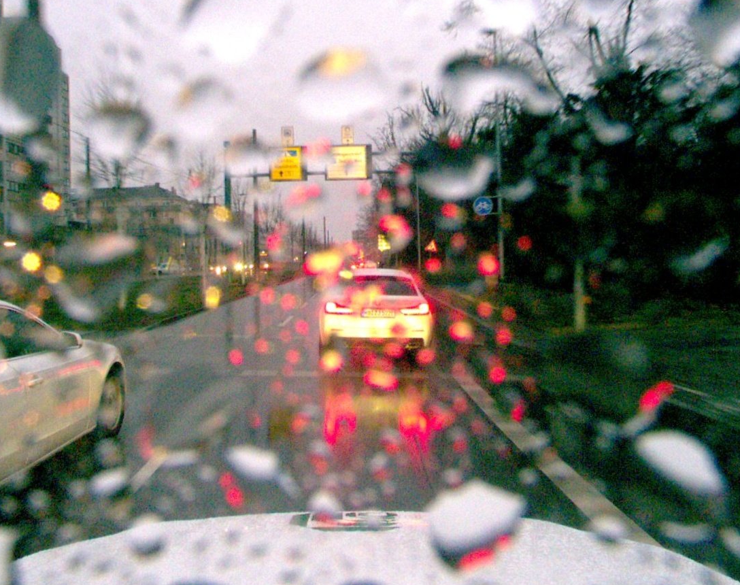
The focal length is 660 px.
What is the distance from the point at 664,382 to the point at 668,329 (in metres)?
6.10

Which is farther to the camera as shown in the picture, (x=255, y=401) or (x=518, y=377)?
(x=255, y=401)

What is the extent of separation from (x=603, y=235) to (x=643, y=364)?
6991 mm

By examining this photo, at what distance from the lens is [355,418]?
31.7 feet

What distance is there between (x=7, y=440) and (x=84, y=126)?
49.1ft

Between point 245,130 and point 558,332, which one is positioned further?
point 245,130

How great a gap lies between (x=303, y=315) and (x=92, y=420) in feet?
15.6

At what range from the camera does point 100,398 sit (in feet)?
18.1

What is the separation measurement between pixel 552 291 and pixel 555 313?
59.3 inches

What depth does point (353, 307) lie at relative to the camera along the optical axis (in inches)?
387

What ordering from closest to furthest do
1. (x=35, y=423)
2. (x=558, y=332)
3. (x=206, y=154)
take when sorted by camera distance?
(x=35, y=423)
(x=558, y=332)
(x=206, y=154)

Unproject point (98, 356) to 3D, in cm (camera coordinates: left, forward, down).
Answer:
(220, 527, 50)

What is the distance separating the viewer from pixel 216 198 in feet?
90.1

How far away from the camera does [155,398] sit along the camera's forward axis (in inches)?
308

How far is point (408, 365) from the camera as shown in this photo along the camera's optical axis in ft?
32.5

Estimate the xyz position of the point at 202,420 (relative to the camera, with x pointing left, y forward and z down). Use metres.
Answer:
(1.71, 6.70, 1.27)

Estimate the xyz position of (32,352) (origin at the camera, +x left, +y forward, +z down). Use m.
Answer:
(2.31, 4.42, 0.41)

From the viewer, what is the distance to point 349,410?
9.72 metres

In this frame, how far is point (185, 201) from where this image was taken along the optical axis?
27.5 m

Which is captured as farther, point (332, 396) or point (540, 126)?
point (540, 126)

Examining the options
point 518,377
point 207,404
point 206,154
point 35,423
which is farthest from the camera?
point 206,154

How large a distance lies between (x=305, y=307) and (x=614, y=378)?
14.7 feet

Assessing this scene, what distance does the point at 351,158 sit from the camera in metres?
32.5
